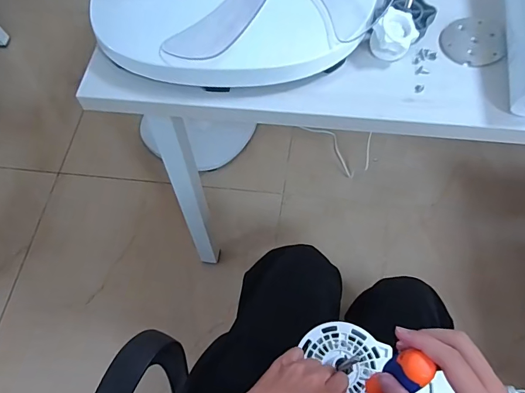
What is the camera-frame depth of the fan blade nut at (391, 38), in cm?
50.9
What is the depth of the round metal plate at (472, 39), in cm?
52.3
